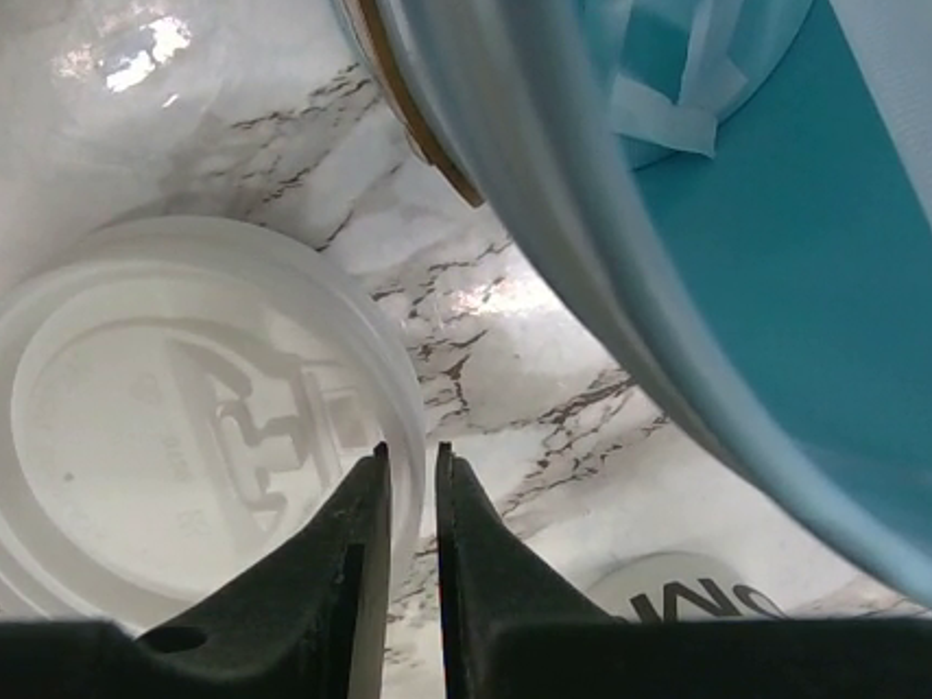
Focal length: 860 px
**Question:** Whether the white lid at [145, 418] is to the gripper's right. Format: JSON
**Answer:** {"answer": false}

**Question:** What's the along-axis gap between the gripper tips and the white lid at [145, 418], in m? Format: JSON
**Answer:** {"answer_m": 0.028}

